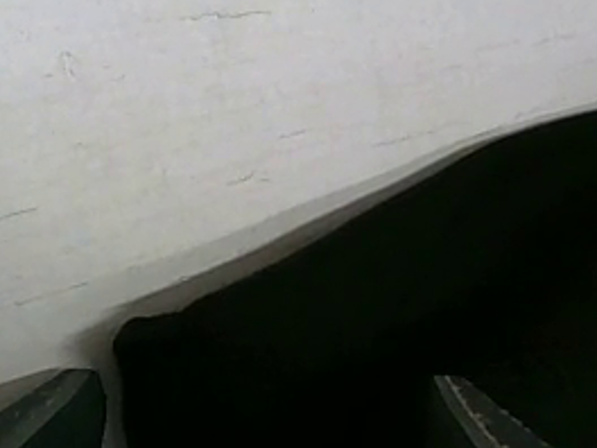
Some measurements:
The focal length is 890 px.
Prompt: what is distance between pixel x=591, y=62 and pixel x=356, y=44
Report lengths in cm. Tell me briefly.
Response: 9.9 centimetres

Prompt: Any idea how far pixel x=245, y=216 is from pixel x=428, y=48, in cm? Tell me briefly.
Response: Roughly 6.3 centimetres in a straight line.

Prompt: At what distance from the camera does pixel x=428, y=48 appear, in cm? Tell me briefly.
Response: It's about 20.3 centimetres away.

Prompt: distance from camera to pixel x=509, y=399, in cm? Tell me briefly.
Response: It's roughly 18.4 centimetres from the lens.

